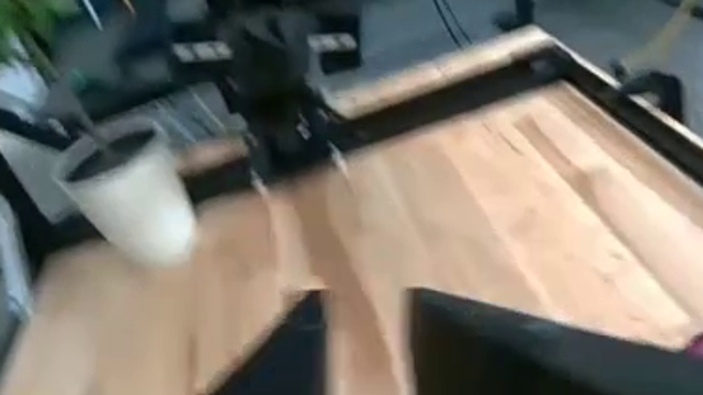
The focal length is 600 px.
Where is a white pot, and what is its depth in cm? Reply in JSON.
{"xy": [129, 196], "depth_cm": 64.5}
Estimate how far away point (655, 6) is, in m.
2.79
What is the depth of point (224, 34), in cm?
56.7
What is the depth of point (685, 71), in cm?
227.9
